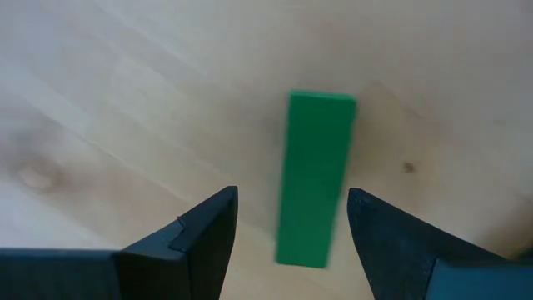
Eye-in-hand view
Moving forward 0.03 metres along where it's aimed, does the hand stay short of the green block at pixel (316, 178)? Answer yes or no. no
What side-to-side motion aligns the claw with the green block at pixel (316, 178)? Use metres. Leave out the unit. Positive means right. 0.012
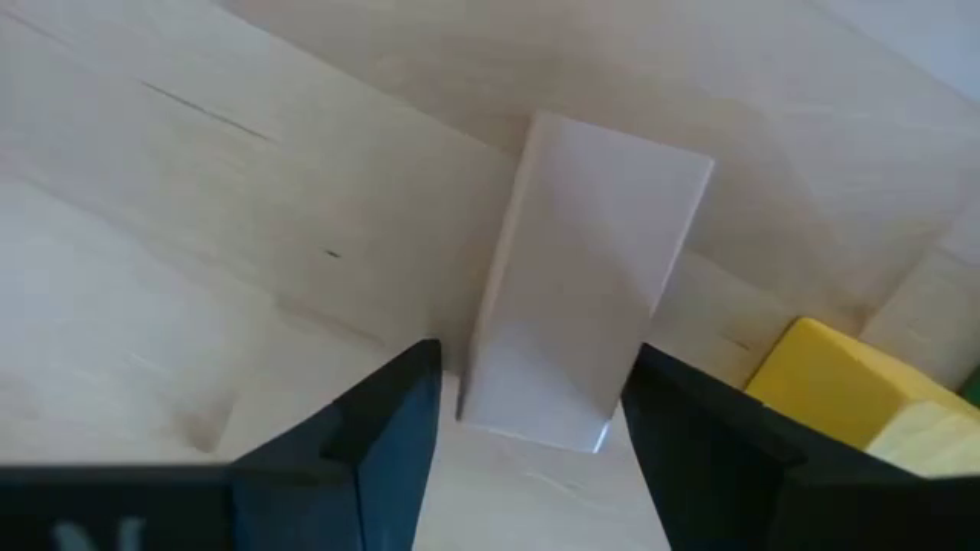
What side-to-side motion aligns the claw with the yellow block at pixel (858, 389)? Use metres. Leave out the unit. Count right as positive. 0.055
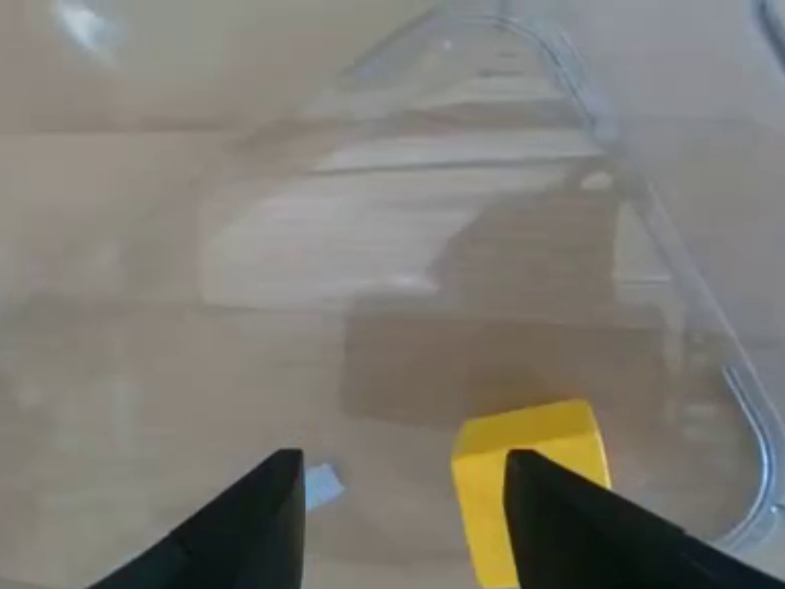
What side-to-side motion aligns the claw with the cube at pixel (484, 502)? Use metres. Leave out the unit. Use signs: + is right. 0.016
